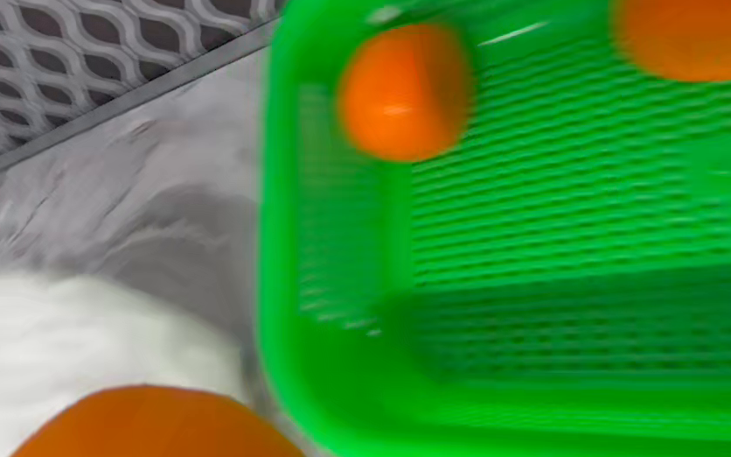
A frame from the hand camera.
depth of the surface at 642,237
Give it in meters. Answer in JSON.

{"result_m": 0.343}

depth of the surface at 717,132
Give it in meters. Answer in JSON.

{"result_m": 0.345}

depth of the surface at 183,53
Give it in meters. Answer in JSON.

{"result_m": 0.559}

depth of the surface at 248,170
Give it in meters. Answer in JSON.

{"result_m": 0.468}

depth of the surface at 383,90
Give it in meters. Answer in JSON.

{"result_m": 0.351}

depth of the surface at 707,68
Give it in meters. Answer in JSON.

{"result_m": 0.323}

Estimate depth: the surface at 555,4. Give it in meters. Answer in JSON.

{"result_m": 0.386}

